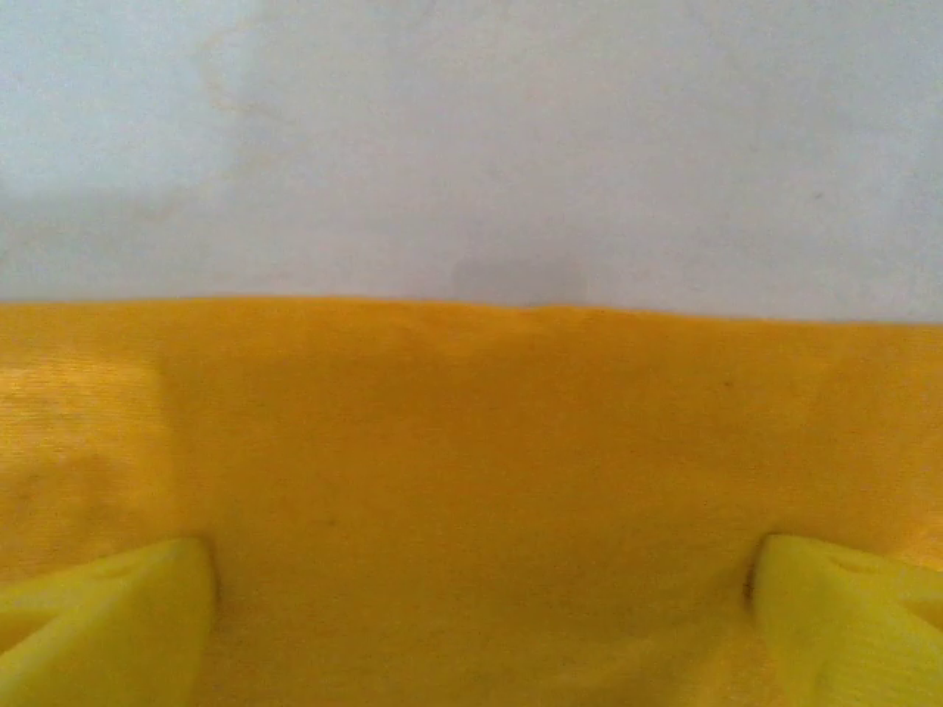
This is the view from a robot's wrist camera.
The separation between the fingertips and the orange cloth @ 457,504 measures 1 centimetre.
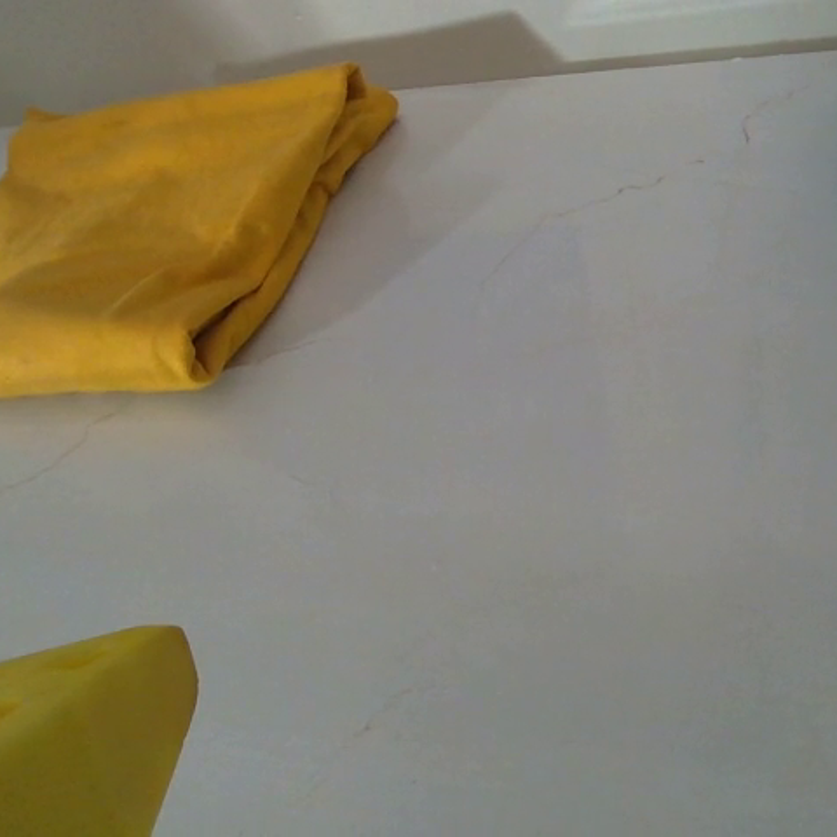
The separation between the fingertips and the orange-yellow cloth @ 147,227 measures 30 centimetres.
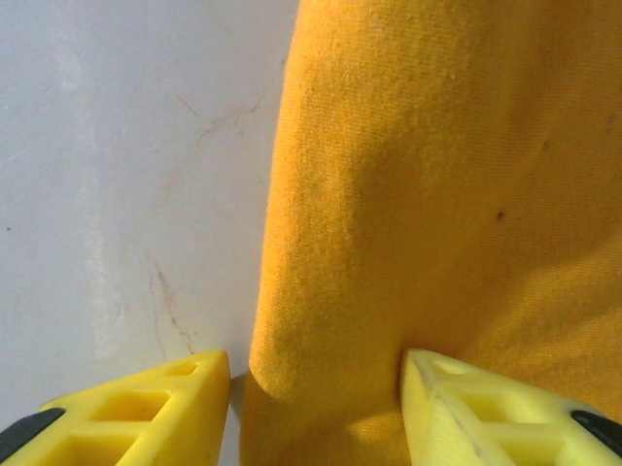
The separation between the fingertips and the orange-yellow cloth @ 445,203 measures 5 centimetres.
